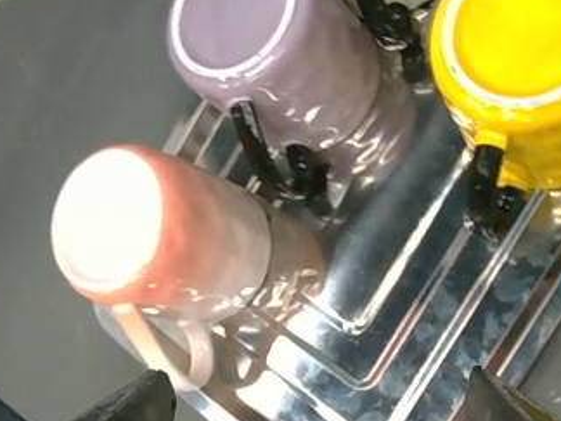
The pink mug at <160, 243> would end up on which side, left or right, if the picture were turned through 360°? left
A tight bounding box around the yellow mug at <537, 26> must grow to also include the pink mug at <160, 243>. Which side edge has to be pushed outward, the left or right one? left
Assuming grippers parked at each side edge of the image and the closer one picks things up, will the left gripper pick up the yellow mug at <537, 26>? no
